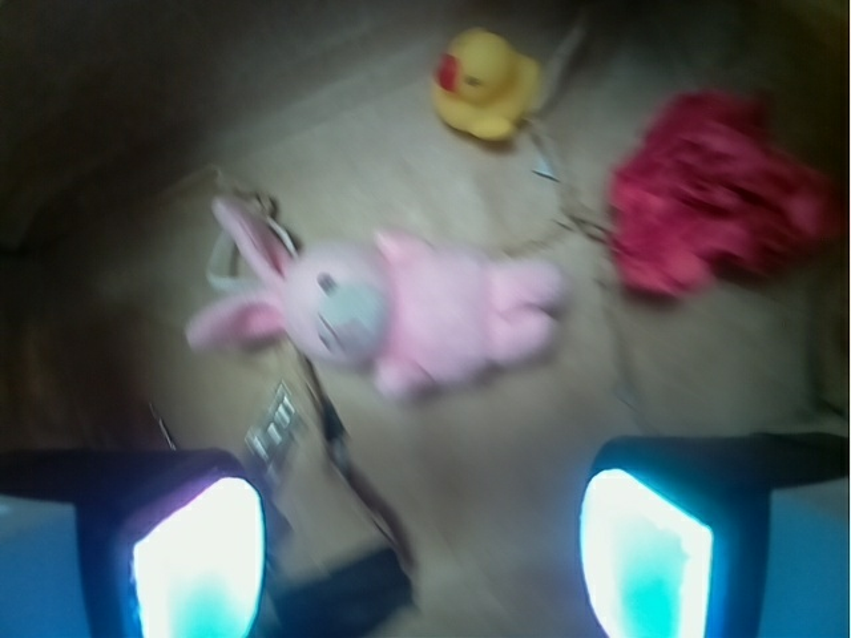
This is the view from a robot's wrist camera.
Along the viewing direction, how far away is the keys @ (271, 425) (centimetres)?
The keys @ (271, 425) sits about 14.7 centimetres away.

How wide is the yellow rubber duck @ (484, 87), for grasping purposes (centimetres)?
About 3.3 centimetres across.

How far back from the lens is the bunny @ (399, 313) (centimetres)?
Depth: 11.9 centimetres.

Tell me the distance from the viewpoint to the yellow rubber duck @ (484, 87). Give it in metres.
Roughly 0.126 metres from the viewpoint.

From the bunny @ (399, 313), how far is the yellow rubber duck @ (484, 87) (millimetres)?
About 71 millimetres apart.

